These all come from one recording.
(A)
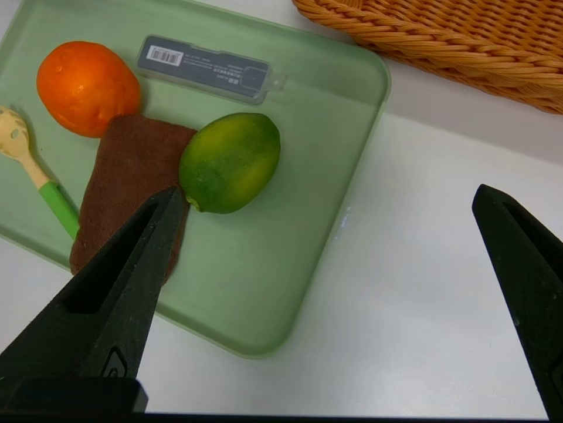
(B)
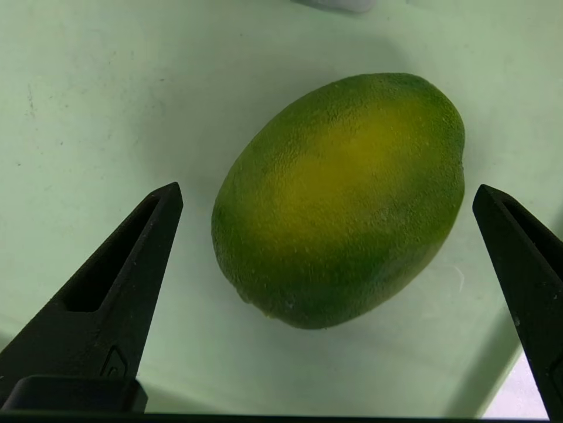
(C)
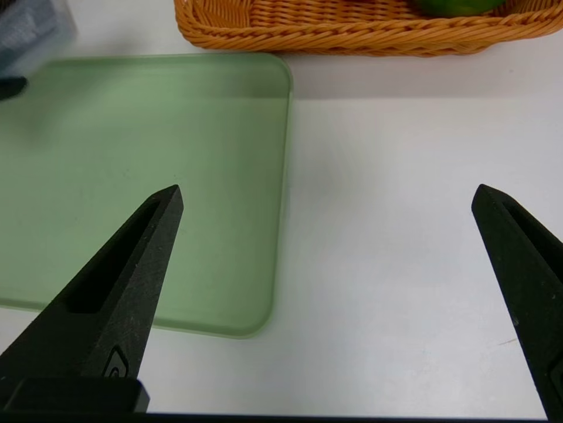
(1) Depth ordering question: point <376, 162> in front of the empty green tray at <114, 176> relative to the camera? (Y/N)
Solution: Y
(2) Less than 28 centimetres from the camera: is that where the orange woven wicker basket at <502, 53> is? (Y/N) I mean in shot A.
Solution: Y
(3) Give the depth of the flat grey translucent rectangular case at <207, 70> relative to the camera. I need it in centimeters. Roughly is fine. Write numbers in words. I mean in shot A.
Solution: thirty-four centimetres
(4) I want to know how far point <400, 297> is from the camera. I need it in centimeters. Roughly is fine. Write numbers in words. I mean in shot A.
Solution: twenty-nine centimetres
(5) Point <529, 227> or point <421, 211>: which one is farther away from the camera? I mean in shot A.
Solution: point <421, 211>
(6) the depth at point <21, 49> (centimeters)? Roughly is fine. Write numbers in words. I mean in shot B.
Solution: fifteen centimetres
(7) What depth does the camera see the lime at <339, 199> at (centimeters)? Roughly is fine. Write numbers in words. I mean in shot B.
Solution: nine centimetres
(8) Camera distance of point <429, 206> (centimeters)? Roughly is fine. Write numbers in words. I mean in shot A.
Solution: thirty centimetres
